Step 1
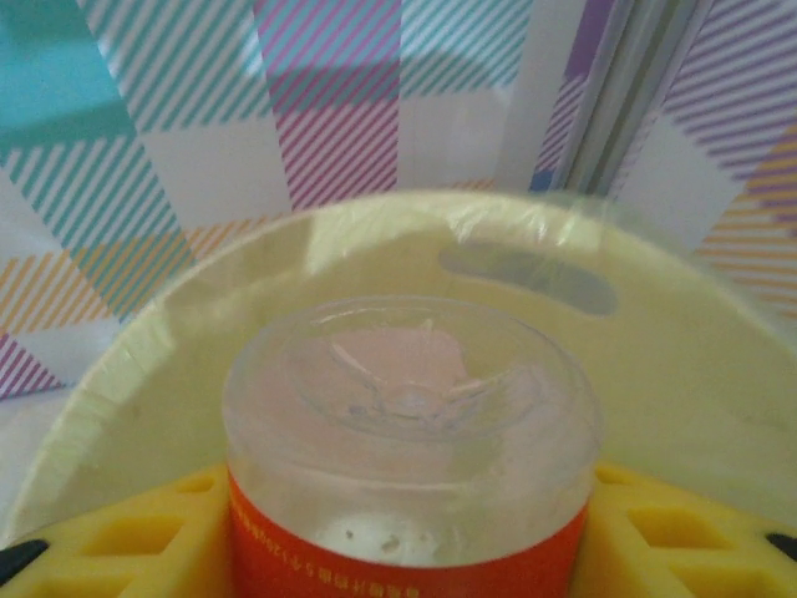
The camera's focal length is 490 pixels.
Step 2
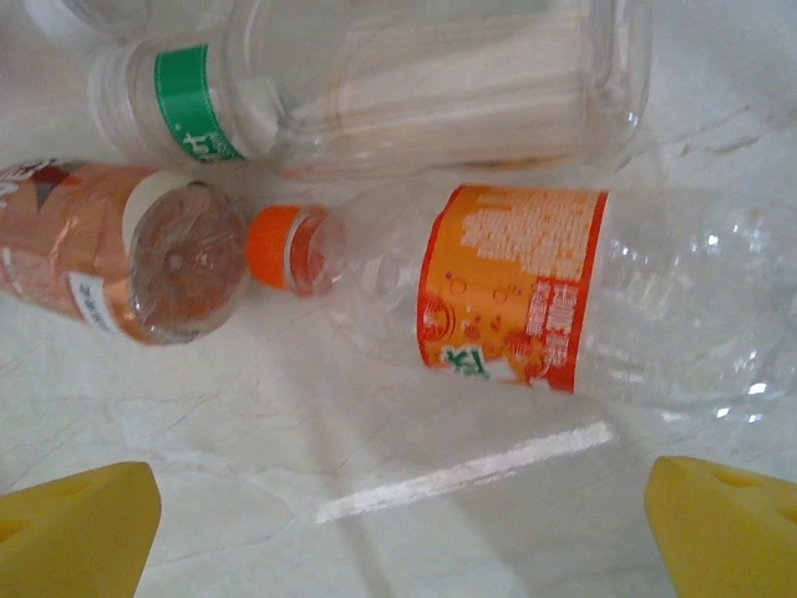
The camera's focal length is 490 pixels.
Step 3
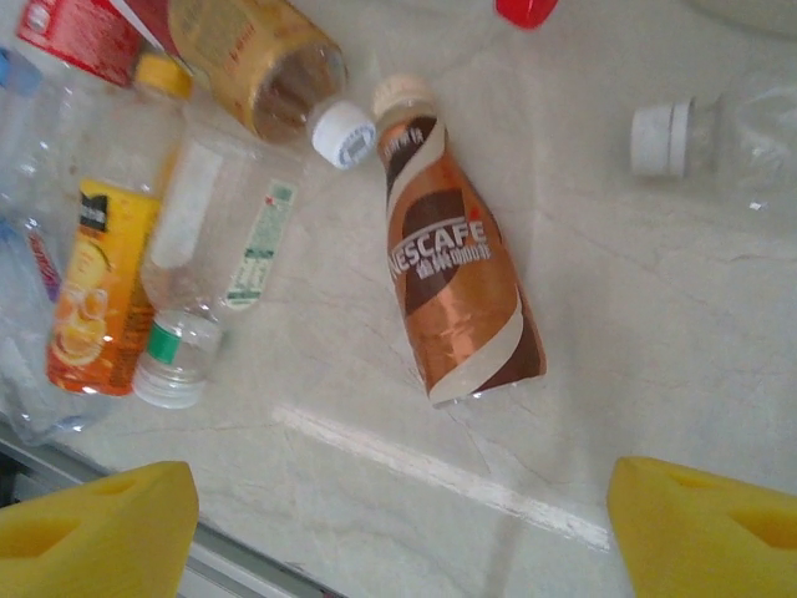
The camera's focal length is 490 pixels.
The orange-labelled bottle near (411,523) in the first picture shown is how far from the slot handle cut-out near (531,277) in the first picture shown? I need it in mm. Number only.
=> 185
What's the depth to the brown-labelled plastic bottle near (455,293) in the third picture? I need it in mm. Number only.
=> 205
